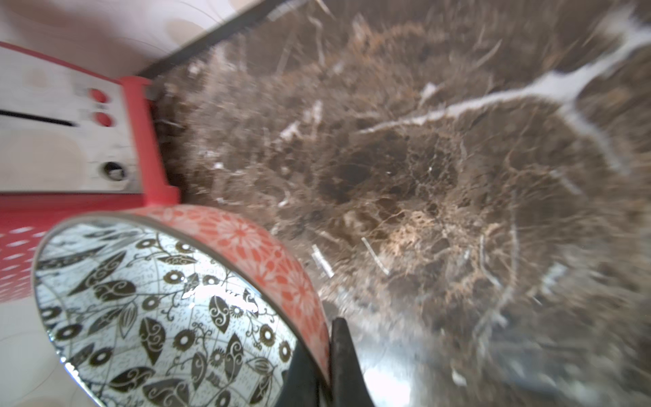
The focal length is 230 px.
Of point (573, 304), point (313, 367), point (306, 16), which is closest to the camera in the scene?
point (313, 367)

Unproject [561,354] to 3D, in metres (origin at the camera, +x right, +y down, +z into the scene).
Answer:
(0.113, 0.068, 0.108)

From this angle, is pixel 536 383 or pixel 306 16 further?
pixel 306 16

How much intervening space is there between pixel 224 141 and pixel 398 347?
0.224 metres

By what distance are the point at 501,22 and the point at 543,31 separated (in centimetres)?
1.8

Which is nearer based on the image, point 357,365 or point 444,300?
point 357,365

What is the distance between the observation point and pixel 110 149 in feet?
0.727

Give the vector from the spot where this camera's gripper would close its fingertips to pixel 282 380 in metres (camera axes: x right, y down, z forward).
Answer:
(-0.021, 0.031, 0.017)

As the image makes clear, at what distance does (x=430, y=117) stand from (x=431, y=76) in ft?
0.071

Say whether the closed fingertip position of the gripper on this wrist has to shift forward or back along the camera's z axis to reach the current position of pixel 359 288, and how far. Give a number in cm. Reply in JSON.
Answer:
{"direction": "forward", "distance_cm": 6.6}

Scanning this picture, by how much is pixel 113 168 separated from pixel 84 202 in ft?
0.127

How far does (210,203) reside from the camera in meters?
0.245

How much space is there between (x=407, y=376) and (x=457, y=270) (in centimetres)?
7.3

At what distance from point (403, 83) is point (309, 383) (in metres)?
0.148

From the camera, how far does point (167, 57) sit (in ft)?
1.013

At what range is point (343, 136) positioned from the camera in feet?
0.534

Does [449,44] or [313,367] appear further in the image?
[449,44]

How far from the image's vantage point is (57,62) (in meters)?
0.220

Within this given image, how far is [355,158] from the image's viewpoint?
159 mm

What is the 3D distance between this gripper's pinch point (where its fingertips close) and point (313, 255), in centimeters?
8.6

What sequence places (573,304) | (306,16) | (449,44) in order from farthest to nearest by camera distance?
(306,16) → (449,44) → (573,304)

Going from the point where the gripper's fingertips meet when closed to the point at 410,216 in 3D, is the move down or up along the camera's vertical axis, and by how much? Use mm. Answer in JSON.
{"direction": "up", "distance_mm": 42}

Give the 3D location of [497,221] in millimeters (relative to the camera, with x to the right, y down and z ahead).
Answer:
(91, 10, 119)

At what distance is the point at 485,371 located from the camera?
0.124m

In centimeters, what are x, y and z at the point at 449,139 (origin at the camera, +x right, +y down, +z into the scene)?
(7.1, -3.3, 12.9)

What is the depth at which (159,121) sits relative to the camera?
0.961 feet

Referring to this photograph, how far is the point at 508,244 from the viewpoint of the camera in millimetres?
117
